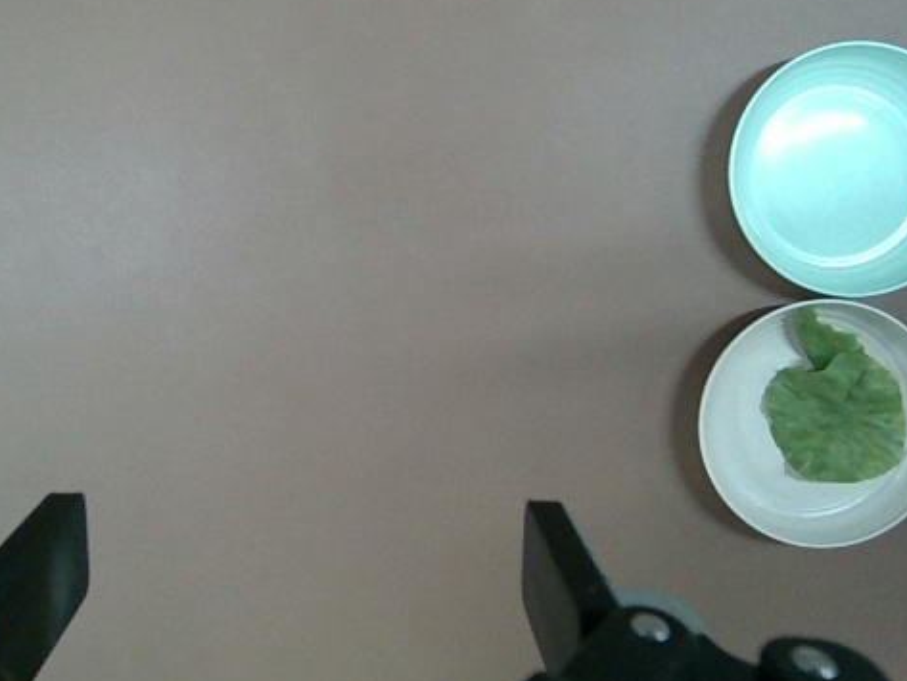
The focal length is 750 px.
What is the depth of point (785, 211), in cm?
59.0
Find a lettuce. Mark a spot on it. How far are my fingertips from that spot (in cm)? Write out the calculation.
Where the fingertips would meet: at (306, 536), depth ≈ 16.4 cm
Lettuce: at (835, 417), depth ≈ 58.9 cm
Ahead = object depth − fingertip depth = 58.9 − 16.4 = 42.5 cm
Right of the fingertips ≈ 39.6 cm
Down from the fingertips ≈ 6.7 cm
Distance = √(ahead² + right² + down²) = √(42.5² + 39.6² + 6.7²) = 58.5 cm
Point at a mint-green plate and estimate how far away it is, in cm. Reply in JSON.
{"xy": [846, 169], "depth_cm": 59.0}
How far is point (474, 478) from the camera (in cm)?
60.6
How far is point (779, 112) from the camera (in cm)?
58.8
